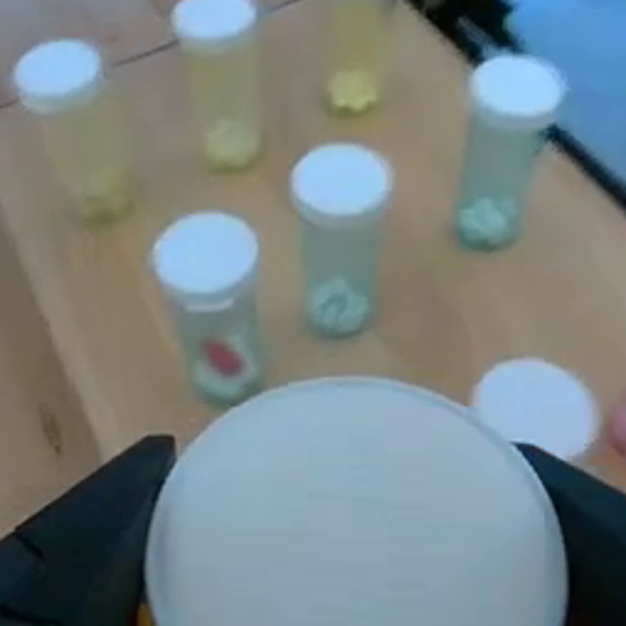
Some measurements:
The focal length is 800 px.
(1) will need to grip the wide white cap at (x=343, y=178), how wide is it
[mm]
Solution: Around 26 millimeters, I'd say.
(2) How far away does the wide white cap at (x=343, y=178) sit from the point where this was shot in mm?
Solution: 214 millimeters, roughly.
